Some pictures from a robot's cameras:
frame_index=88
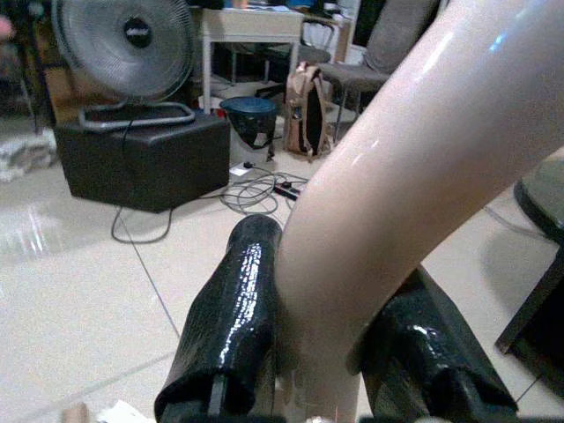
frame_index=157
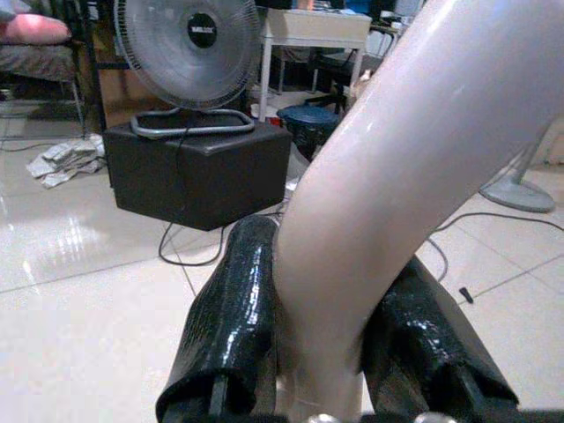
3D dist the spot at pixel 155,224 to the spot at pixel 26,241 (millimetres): 346
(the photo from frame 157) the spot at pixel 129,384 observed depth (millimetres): 709
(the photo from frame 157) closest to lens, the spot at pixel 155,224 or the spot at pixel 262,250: spot at pixel 262,250
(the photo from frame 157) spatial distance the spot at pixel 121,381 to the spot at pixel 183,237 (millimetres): 450
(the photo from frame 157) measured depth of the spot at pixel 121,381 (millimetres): 713
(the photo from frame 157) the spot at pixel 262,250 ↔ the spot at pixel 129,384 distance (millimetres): 788
